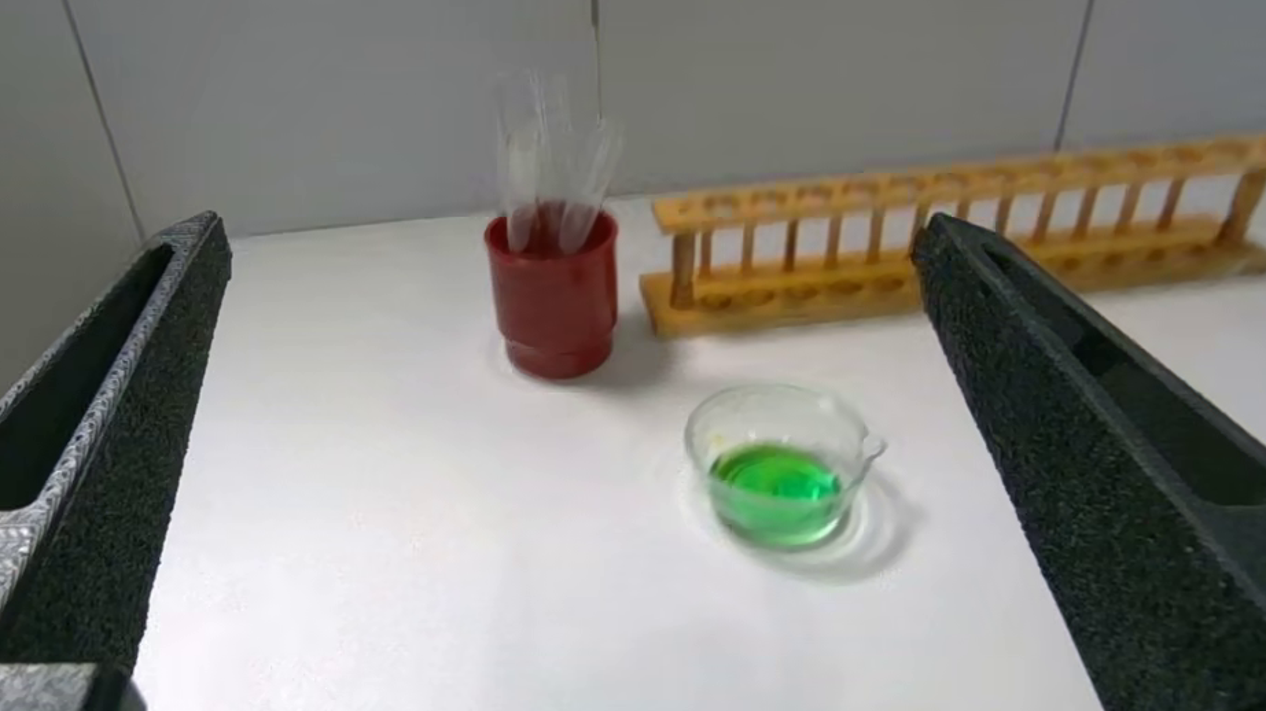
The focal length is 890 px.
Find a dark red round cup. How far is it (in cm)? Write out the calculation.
Pixel: (551, 287)
Endpoints: (495, 298), (616, 294)
Size in pixels = √((616 − 495)² + (298 − 294)²) = 121 px
True size ≈ 7.3 cm
Distance = focal length × true size ÷ size in pixels = 890 × 7.3 ÷ 121 = 53.7 cm
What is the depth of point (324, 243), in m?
0.72
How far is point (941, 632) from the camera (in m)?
0.37
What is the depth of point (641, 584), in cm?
41.0
